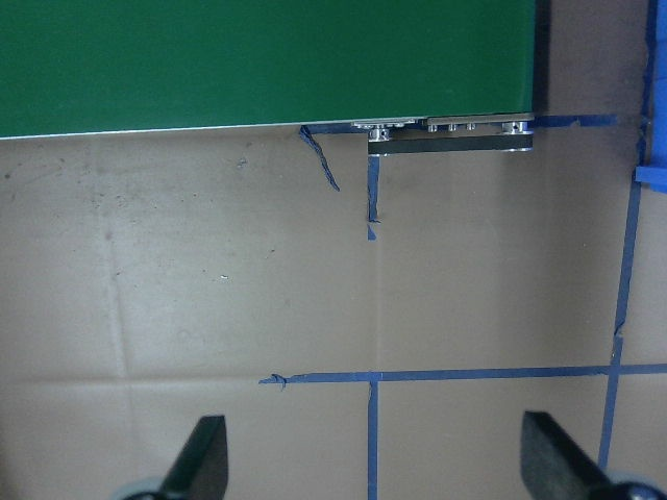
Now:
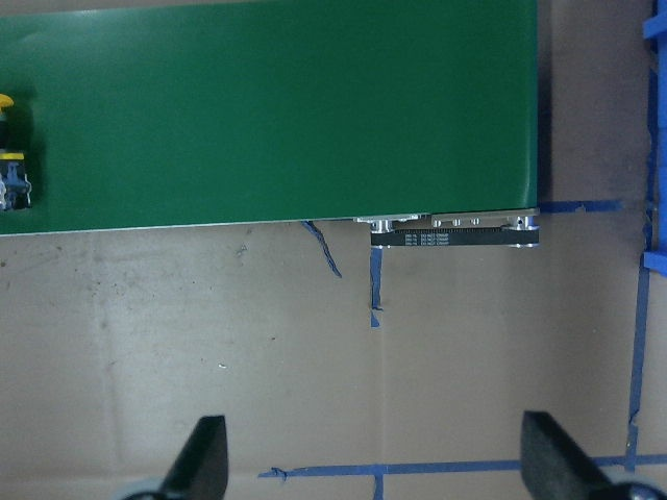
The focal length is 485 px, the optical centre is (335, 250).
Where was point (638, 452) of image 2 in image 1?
[622, 362]
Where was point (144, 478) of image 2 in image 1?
[150, 384]
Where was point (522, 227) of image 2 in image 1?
[517, 132]
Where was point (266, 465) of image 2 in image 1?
[266, 371]
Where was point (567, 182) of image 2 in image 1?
[563, 97]
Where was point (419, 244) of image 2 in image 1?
[415, 152]
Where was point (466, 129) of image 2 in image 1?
[464, 31]
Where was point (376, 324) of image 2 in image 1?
[373, 237]
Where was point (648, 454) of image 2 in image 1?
[631, 364]
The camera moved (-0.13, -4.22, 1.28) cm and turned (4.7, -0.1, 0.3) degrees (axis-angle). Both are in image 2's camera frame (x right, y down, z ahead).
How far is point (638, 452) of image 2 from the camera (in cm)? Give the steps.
Match in image 1: (622, 362)
Lens distortion: small
Corrected for the turn = (622, 362) rotated by (-4.7, 0.1, -0.3) degrees = (630, 403)
Parallax in y = 403 − 452 = -49 px
Pixels from centre = 403 − 250 = 153 px
Depth = (focal length × move down − pixels from centre × move ahead) / parallax = (485 × (-4.22) − 153 × 1.28) / (-49) = (-2046.7 − 195.84) / (-49) = -2242.54 / (-49) = 45.8 cm
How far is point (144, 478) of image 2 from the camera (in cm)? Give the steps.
Match in image 1: (150, 384)
Lens distortion: small
Corrected for the turn = (150, 384) rotated by (-4.7, 0.1, -0.3) degrees = (147, 429)
Parallax in y = 429 − 478 = -49 px
Pixels from centre = 429 − 250 = 179 px
Depth = (focal length × move down − pixels from centre × move ahead) / parallax = (485 × (-4.22) − 179 × 1.28) / (-49) = (-2046.7 − 229.12) / (-49) = -2275.82 / (-49) = 46.4 cm
